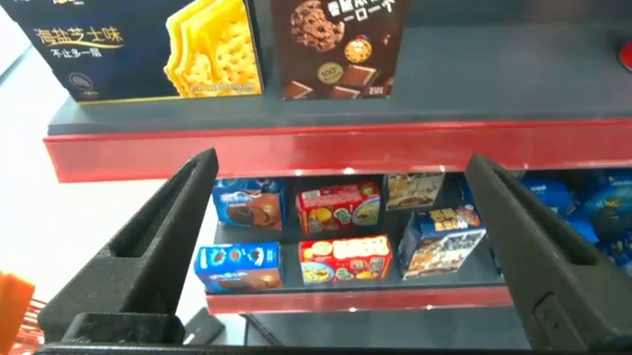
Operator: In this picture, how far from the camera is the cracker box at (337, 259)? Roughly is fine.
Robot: 52 centimetres
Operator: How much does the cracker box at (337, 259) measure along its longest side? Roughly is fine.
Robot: 15 centimetres
